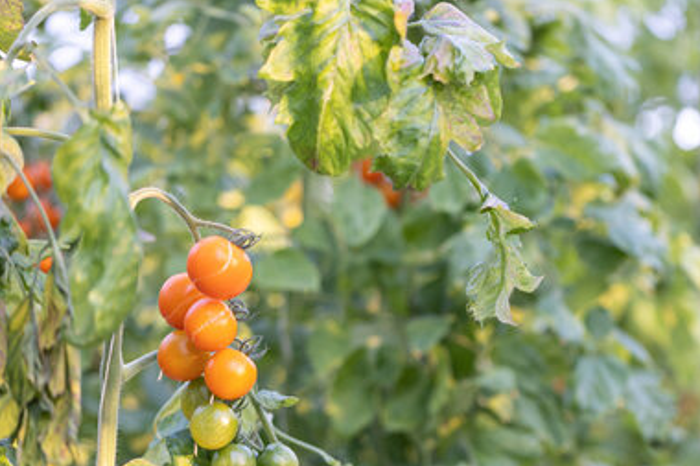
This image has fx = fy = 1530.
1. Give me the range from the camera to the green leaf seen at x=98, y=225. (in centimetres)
I'd say 62 centimetres.
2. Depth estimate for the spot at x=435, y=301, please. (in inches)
46 inches or so.
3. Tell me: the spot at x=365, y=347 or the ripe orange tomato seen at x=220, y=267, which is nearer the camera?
The nearer one is the ripe orange tomato seen at x=220, y=267.
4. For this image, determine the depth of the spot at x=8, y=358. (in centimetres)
64 centimetres.
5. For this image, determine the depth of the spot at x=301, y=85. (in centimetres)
That's 69 centimetres.
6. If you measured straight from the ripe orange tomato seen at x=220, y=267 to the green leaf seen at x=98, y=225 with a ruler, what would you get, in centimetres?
Roughly 9 centimetres.
